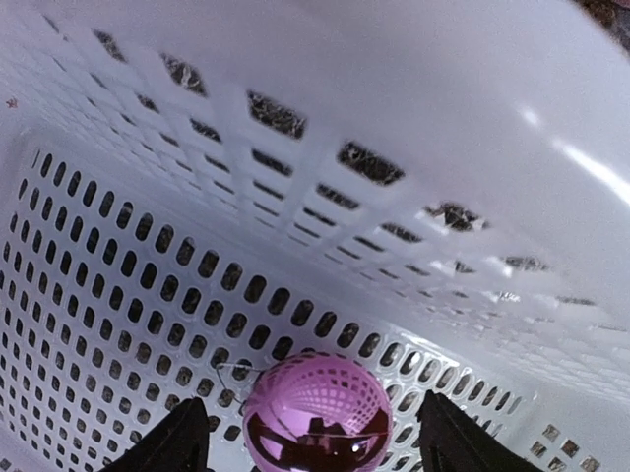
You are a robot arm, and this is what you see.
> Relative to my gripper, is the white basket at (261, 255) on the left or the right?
left
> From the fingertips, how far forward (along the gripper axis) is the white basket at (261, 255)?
4.1 cm
